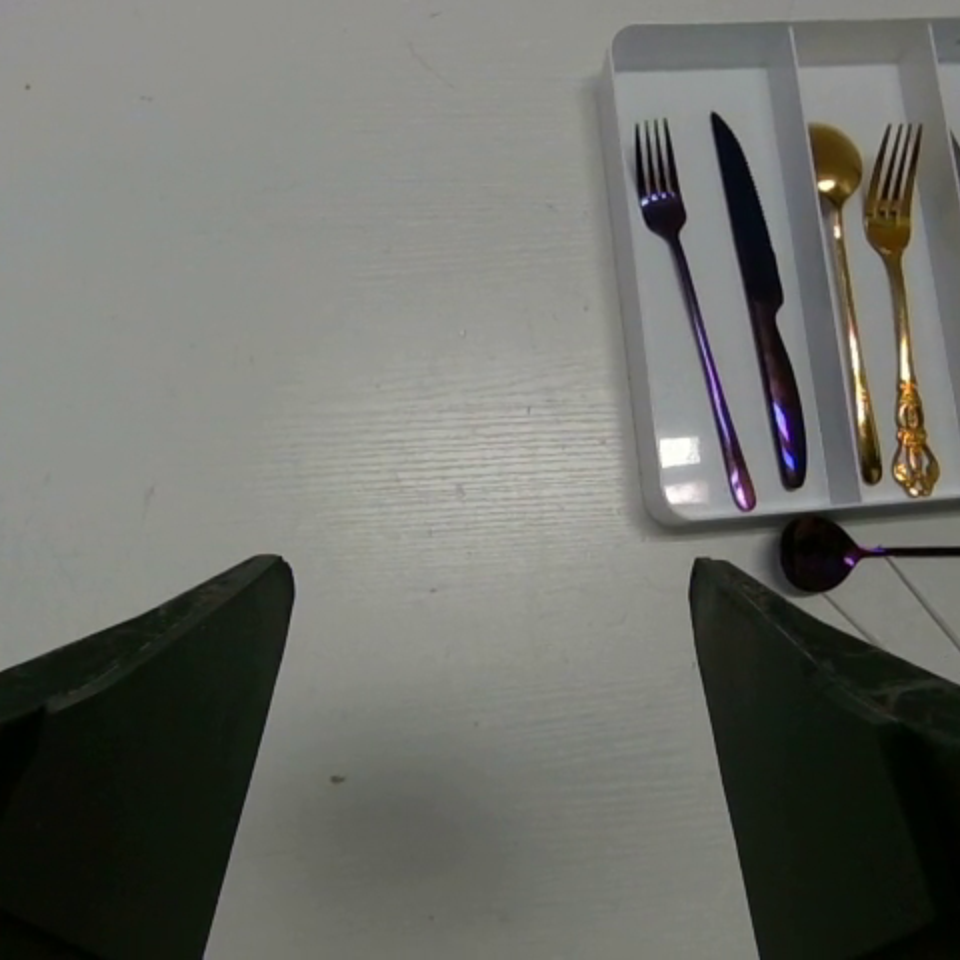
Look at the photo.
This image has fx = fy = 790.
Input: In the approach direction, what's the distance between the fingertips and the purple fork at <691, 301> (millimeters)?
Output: 265 millimeters
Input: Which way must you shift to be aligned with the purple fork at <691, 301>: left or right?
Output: Right
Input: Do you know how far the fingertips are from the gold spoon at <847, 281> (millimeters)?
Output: 361 millimeters
